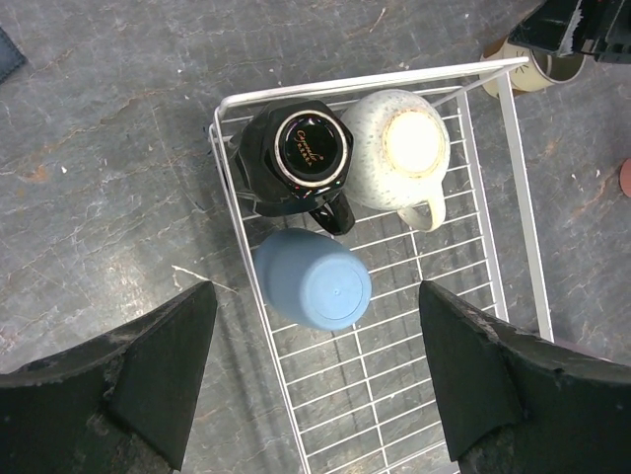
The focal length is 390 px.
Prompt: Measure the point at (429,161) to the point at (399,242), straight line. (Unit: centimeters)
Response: 16.0 cm

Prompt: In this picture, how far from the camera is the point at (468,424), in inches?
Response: 3.9 in

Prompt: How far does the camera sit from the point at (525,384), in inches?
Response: 2.8 in

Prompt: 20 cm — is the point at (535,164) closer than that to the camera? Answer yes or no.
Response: no

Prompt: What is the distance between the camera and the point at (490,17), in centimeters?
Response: 46.2 cm

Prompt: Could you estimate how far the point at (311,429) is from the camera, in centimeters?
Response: 41.1 cm

